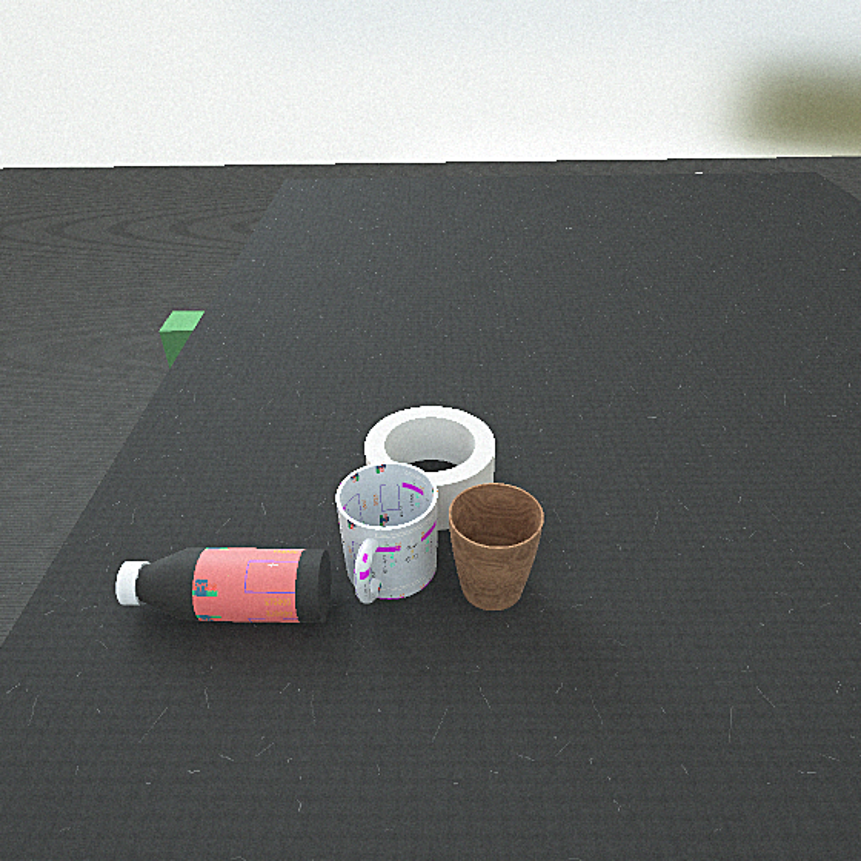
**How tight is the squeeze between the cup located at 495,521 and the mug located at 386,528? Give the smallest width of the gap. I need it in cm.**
1.1 cm

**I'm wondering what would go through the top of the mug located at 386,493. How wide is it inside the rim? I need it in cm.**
6.6 cm

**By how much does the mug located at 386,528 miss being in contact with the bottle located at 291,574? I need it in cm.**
1.1 cm

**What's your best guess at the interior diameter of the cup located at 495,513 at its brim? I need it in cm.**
6.1 cm

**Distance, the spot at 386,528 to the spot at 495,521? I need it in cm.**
9.2 cm

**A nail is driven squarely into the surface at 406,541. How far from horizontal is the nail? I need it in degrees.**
1°

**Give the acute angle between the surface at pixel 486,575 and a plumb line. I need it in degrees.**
8°

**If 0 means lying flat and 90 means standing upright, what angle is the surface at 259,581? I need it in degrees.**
36°

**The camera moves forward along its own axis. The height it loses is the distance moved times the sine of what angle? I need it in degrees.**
36°

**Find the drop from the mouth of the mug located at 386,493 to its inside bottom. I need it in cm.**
6.8 cm

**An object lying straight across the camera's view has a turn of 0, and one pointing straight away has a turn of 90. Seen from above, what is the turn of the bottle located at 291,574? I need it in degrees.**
2°

